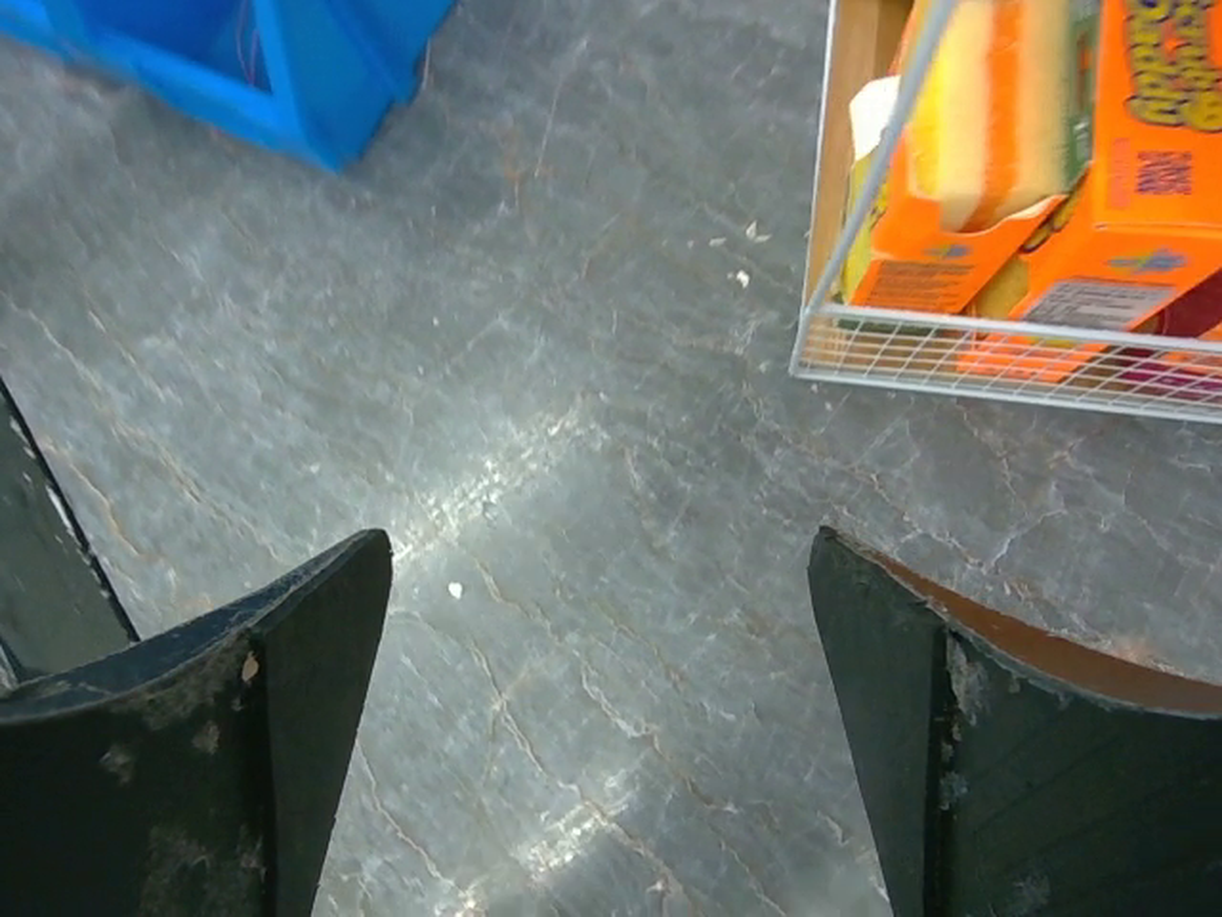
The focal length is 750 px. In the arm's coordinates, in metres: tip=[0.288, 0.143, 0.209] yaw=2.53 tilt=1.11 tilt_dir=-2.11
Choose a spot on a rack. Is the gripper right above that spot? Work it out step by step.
Rack: pixel (860, 344)
Spot straight below the gripper: (663, 595)
Error right in the picture ≈ 0.088 m
Error up in the picture ≈ 0.099 m
Picture right, in the arm's axes = (cos(yaw), sin(yaw)) = (cos(2.53), sin(2.53)) = (-0.819, 0.574)
Picture up, in the arm's axes = (-sin(yaw), cos(yaw)) = (-0.574, -0.819)
Move = error right × picture right + error up × picture up = 0.088 × (-0.819, 0.574) + 0.099 × (-0.574, -0.819) = (-0.129, -0.031) m
New position = tip + move = (0.288, 0.143) + (-0.129, -0.031) = (0.159, 0.112) m
Length of the move = √((-0.129)² + (-0.031)²) = 0.133 m
Lined up (within 0.02 m)? 0.133 ≥ 0.02, so no
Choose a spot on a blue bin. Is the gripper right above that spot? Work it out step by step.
Blue bin: pixel (298, 77)
Spot straight below the gripper: (663, 595)
Error right in the picture ≈ -0.152 m
Error up in the picture ≈ 0.229 m
Picture right, in the arm's axes = (cos(yaw), sin(yaw)) = (cos(2.53), sin(2.53)) = (-0.819, 0.574)
Picture up, in the arm's axes = (-sin(yaw), cos(yaw)) = (-0.574, -0.819)
Move = error right × picture right + error up × picture up = -0.152 × (-0.819, 0.574) + 0.229 × (-0.574, -0.819) = (-0.007, -0.275) m
New position = tip + move = (0.288, 0.143) + (-0.007, -0.275) = (0.281, -0.132) m
Length of the move = √((-0.007)² + (-0.275)²) = 0.275 m
Lined up (within 0.02 m)? 0.275 ≥ 0.02, so no
